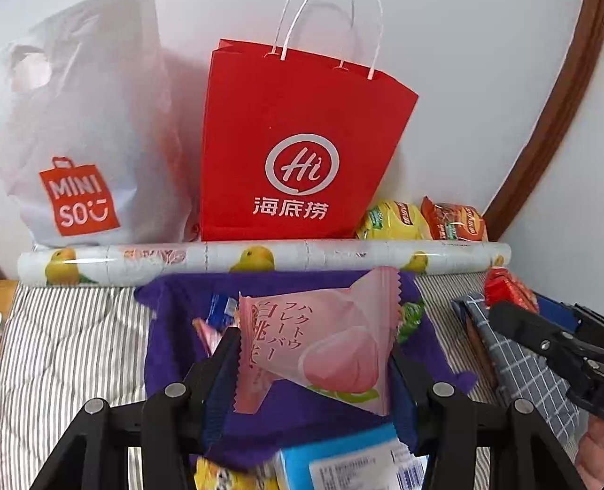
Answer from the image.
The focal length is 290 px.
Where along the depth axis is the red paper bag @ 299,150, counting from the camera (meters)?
The camera is 0.303 m from the red paper bag @ 299,150.
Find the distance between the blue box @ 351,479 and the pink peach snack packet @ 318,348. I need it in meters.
Estimated: 0.184 m.
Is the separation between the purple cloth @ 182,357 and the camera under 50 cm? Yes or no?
yes
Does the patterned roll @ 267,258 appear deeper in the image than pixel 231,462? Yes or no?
yes
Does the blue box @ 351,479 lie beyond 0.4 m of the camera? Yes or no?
no
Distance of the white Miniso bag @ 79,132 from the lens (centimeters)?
18.7 cm or so.
